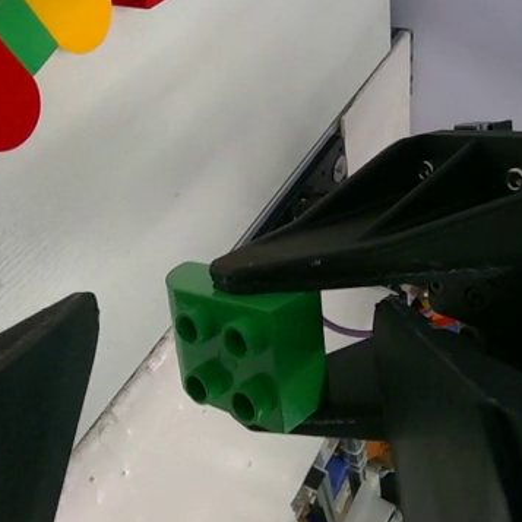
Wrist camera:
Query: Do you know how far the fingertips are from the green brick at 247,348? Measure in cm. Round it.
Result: 2 cm
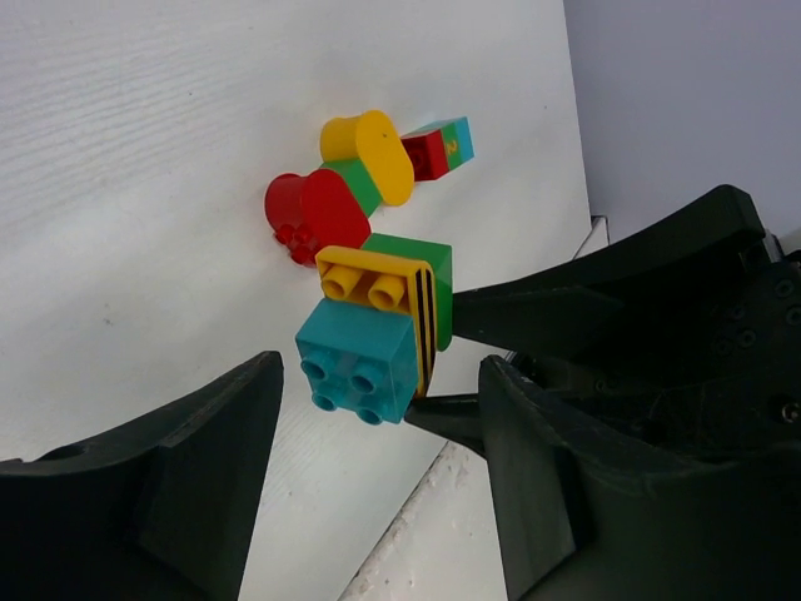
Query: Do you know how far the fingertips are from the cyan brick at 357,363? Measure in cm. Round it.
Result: 1 cm
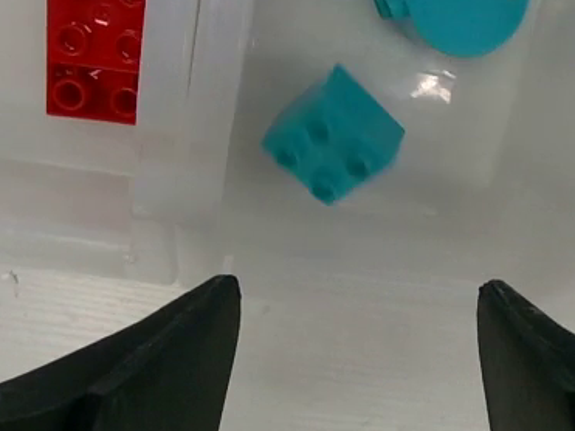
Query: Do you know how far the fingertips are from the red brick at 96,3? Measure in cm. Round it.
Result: 11 cm
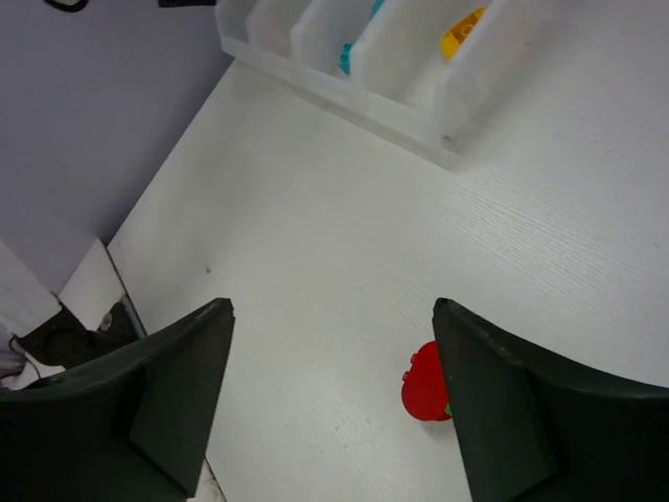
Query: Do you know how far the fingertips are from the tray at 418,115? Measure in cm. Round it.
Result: 30 cm
